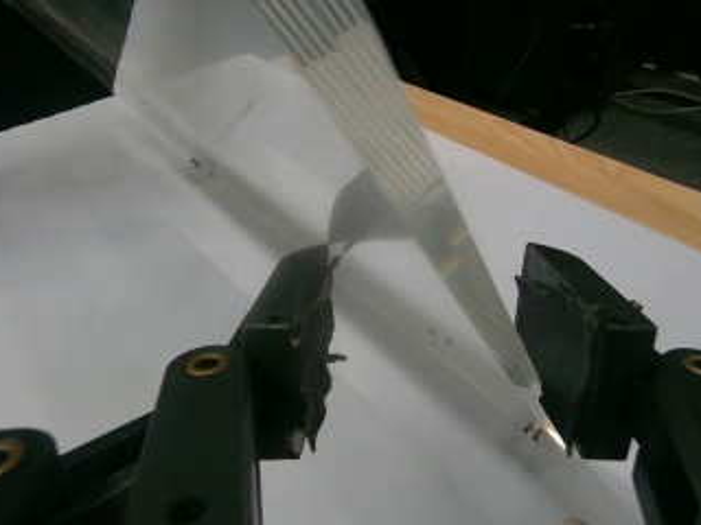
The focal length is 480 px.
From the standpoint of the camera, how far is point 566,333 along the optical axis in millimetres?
80

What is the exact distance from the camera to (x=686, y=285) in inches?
9.72

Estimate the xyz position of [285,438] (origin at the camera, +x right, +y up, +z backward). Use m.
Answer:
(-0.010, -0.028, -0.077)

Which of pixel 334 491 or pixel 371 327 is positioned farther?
pixel 371 327

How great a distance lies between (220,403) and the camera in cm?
6.2

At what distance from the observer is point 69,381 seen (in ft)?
0.811

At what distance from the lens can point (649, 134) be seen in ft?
5.004

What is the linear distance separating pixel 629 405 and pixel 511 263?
8.27 inches

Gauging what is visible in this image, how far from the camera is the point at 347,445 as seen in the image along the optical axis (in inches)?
8.10

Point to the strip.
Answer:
(397, 165)

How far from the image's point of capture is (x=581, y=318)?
0.074 m

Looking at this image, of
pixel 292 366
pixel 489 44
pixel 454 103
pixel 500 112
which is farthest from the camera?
pixel 500 112

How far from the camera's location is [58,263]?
1.043 ft

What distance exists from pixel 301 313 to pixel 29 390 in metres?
0.234

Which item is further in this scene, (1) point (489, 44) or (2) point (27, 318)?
(1) point (489, 44)

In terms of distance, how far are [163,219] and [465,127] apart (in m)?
0.274

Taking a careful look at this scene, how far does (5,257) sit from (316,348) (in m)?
0.332

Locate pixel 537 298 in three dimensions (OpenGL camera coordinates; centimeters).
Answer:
(3.7, -0.7, -9.2)
